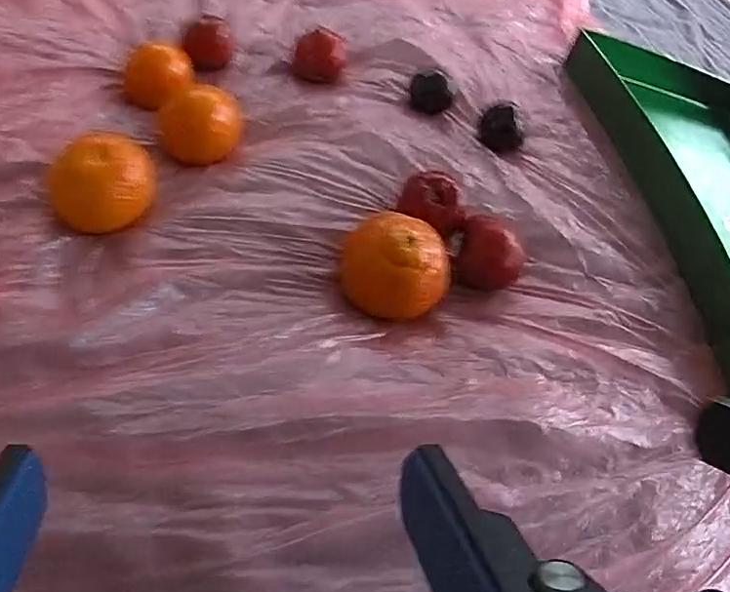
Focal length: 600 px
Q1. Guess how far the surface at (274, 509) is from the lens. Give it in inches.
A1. 7.2

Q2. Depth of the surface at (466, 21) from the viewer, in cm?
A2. 40.4

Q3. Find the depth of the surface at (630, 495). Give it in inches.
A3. 8.6

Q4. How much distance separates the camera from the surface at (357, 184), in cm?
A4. 27.9

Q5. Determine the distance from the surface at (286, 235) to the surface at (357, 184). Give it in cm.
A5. 4.9

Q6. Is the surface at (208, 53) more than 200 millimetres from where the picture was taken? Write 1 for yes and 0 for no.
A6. 1

